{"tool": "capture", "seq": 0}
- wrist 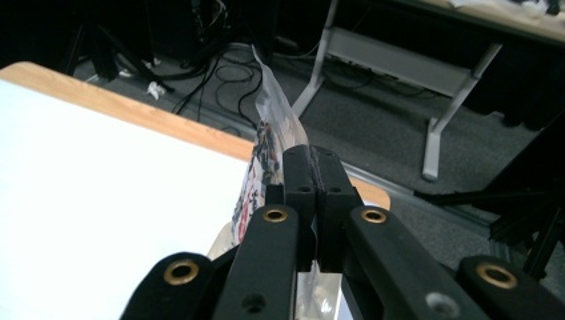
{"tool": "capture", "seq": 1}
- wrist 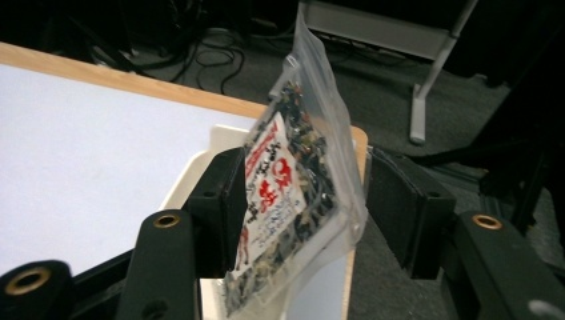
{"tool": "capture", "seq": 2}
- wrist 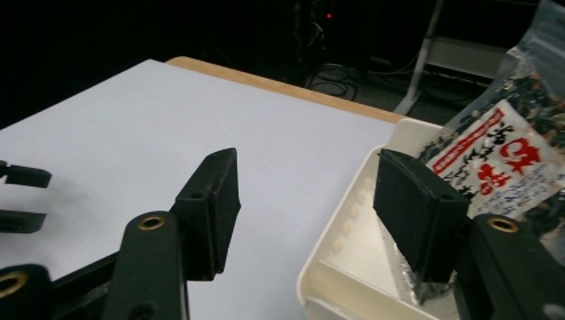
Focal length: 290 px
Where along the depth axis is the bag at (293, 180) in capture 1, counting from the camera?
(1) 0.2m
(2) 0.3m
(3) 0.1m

(1) 0.2m

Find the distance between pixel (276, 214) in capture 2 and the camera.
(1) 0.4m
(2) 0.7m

(1) 0.4m

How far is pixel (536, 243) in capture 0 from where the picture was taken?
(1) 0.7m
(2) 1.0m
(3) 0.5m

(2) 1.0m

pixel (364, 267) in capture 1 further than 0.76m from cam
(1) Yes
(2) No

(1) Yes

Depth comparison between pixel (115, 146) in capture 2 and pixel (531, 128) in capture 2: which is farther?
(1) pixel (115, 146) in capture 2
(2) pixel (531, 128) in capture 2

(1) pixel (115, 146) in capture 2

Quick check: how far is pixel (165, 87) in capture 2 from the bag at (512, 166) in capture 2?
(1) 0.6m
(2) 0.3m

(1) 0.6m

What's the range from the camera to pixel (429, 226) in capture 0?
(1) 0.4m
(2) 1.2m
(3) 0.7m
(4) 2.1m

(2) 1.2m

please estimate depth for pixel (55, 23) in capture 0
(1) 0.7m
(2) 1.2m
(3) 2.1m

(2) 1.2m

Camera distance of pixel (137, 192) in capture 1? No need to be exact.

0.4m

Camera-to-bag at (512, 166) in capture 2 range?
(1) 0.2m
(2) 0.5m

(1) 0.2m

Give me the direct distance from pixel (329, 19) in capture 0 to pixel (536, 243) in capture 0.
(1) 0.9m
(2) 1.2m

(2) 1.2m

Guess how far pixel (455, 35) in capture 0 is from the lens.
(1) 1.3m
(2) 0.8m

(1) 1.3m

